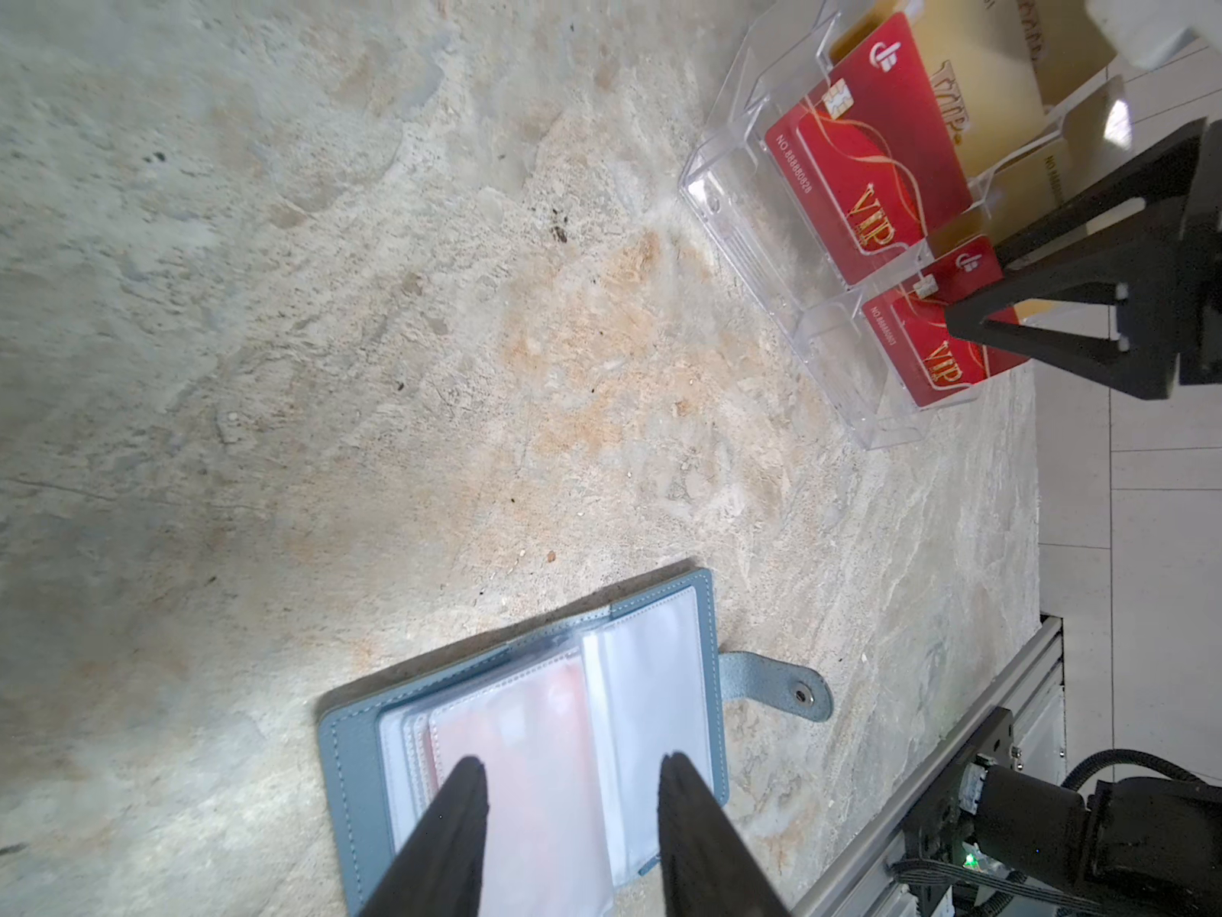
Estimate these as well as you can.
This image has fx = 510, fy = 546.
> The red plastic VIP card at (x=859, y=144), length end to end in mm? Just the number.
81
> The card holder at (x=574, y=704) and the red plastic VIP card at (x=859, y=144): which is further from the camera?
red plastic VIP card
